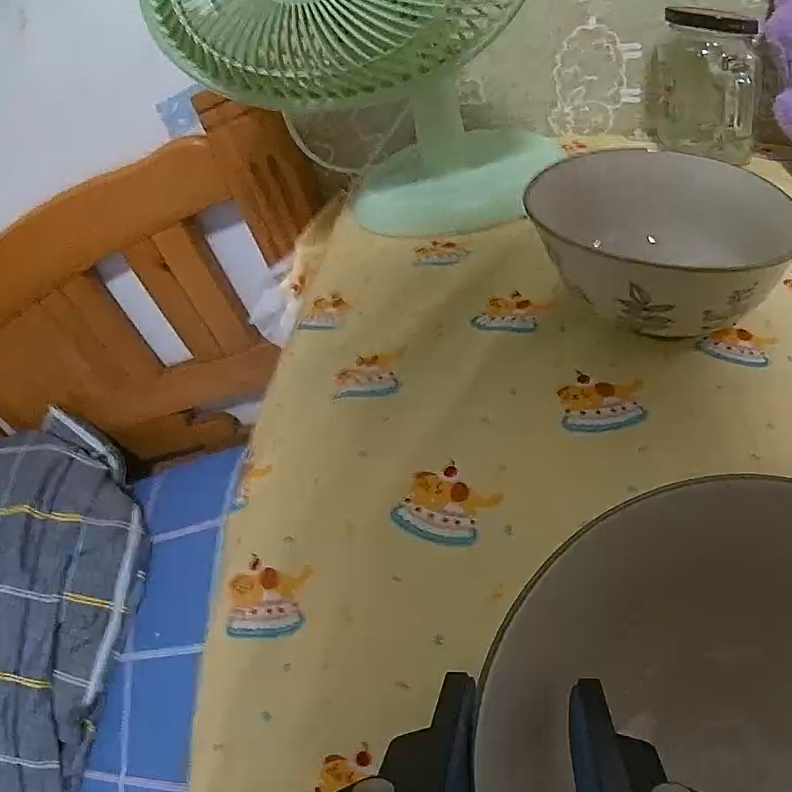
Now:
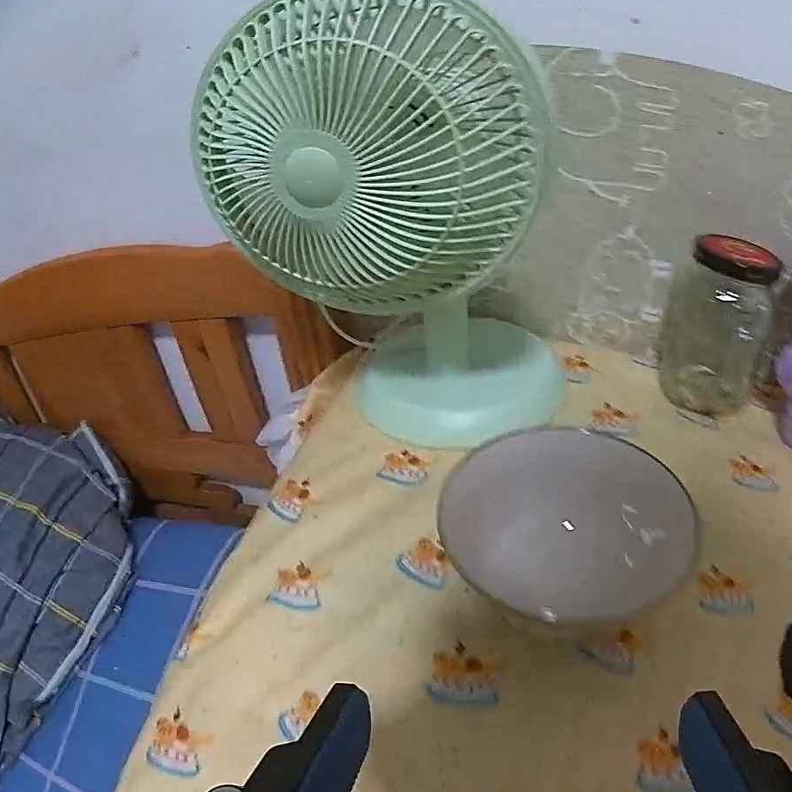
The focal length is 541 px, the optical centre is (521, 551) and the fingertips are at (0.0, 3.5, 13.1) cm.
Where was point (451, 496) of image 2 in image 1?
[539, 207]
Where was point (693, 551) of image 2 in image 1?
out of view
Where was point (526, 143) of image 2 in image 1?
out of view
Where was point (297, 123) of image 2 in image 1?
out of view
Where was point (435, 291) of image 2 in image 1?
[440, 60]
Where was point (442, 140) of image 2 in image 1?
out of view
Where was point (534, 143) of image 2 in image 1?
out of view
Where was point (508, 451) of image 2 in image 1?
[575, 172]
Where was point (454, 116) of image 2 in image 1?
out of view
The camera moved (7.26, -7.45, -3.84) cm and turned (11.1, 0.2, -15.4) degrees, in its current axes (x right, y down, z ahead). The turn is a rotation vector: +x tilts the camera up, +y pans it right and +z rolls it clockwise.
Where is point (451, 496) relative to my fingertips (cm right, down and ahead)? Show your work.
Match in image 1: (539, 207)
Lens distortion: too large to triangulate
Depth ≈ 26.2 cm
Right of the camera = (x − centre x) × depth ÷ focal length = (451 − 521) × 26.2 ÷ 541 = -3.4 cm
Down from the camera = (y − centre y) × depth ÷ focal length = (496 − 551) × 26.2 ÷ 541 = -2.7 cm
Offset = (right, down, depth) − fingertips = (-3.4, -2.7, 26.2) − (0.0, 3.5, 13.1) = (-3.4, -6.2, 13.1) cm
Between the fingers? no
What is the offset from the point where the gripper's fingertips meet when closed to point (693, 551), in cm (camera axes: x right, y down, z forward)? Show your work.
Match in image 1: out of view, so can't triangulate
Depth ≈ 24.4 cm
Right of the camera ≈ 8.0 cm
Down from the camera ≈ 0.0 cm
Offset = (right, down, depth) − fingertips = (8.0, 0.0, 24.4) − (0.0, 3.5, 13.1) = (8.0, -3.5, 11.3) cm
Between the fingers? no
